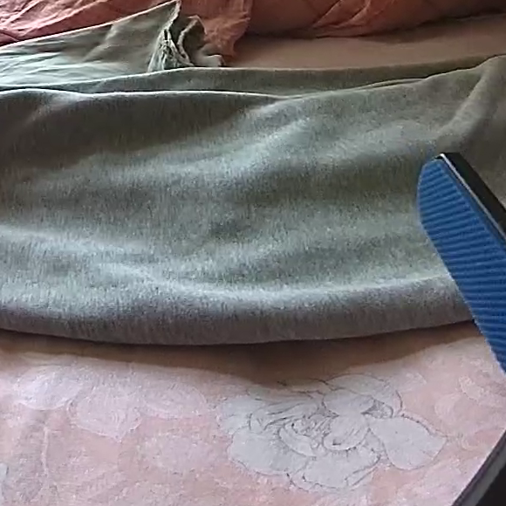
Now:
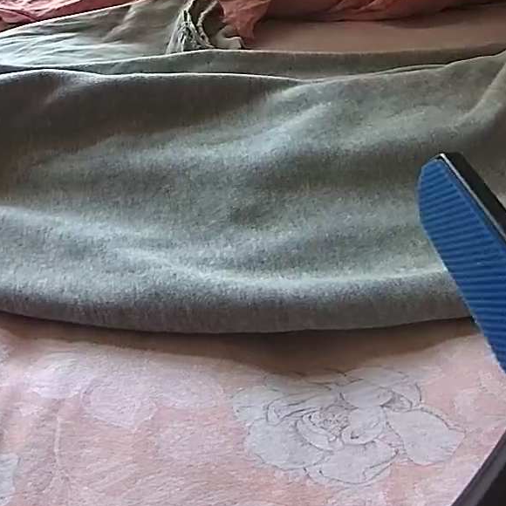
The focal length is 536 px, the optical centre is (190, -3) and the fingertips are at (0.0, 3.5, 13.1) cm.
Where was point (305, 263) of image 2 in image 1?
[286, 275]
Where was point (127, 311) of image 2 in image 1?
[111, 325]
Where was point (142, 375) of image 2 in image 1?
[127, 386]
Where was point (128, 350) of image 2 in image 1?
[113, 362]
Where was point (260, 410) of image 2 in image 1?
[243, 419]
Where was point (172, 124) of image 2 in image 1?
[154, 141]
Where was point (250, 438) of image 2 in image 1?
[234, 446]
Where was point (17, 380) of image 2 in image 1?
[4, 393]
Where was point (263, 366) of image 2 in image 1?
[246, 377]
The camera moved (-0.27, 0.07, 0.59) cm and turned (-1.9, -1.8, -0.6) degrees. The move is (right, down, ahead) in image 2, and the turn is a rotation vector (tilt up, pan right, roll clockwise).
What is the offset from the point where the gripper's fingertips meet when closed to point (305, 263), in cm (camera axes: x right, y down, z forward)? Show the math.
Same point in image 1: (286, 275)
Lens distortion: too large to triangulate
Estimated depth ~ 23.7 cm
Right of the camera ~ 5.7 cm
Down from the camera ~ 13.2 cm
Offset = (right, down, depth) - fingertips = (5.7, 13.2, 23.7) - (0.0, 3.5, 13.1) = (5.7, 9.7, 10.6) cm
Between the fingers? no
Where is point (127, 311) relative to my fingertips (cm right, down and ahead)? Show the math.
Same point in image 1: (111, 325)
Lens distortion: too large to triangulate
Estimated depth ~ 21.3 cm
Right of the camera ~ -2.9 cm
Down from the camera ~ 14.4 cm
Offset = (right, down, depth) - fingertips = (-2.9, 14.4, 21.3) - (0.0, 3.5, 13.1) = (-2.9, 10.9, 8.2) cm
Between the fingers? no
